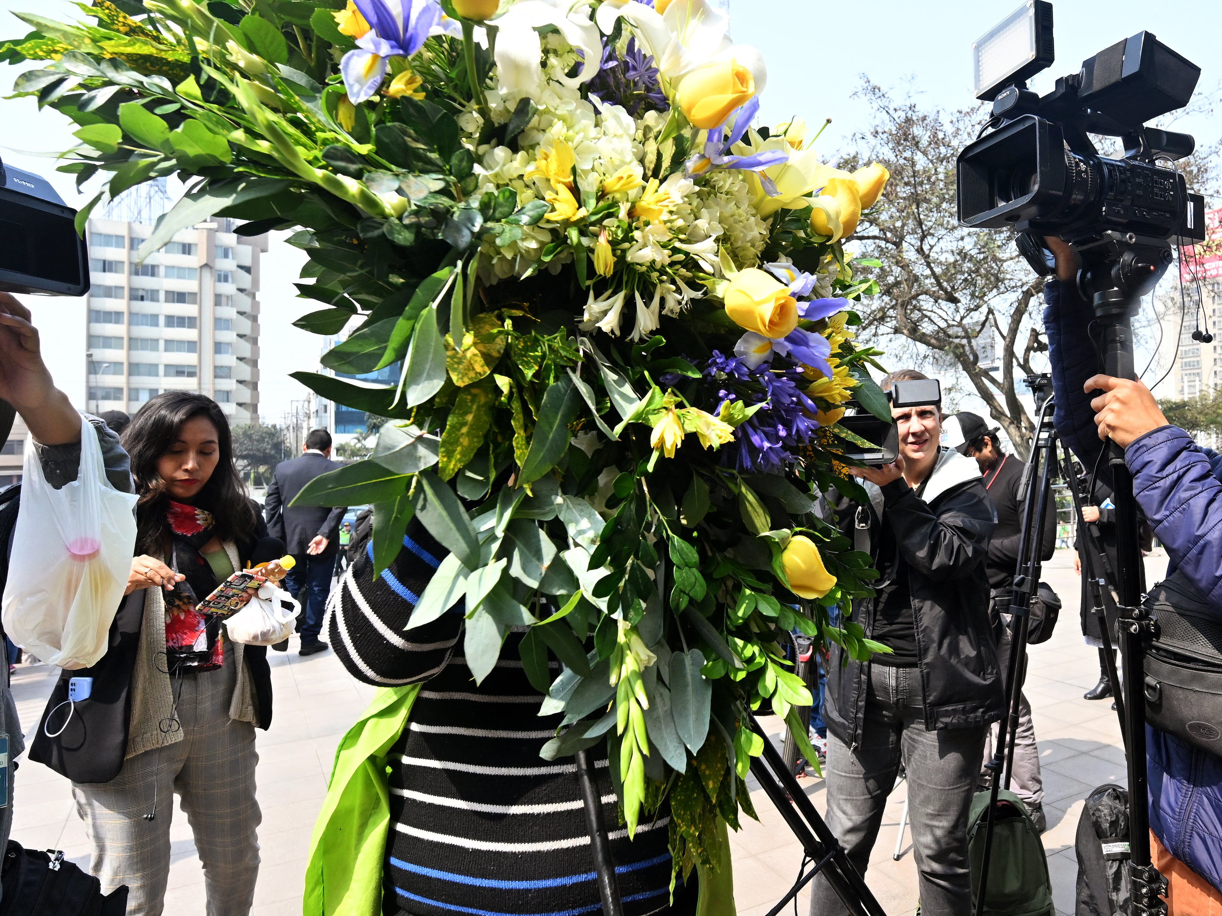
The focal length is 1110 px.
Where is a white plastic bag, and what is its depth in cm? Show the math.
Location: (68, 560)
Edges: (56, 664), (87, 419)
Span in pixels = √((87 − 56)² + (664 − 419)²) = 247 px
True span ≈ 28.7 cm
Depth = focal length × true span / span in pixels = 1110 × 28.7 / 247 = 129.0 cm
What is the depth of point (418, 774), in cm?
102.4
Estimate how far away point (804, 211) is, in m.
1.026
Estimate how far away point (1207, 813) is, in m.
1.437
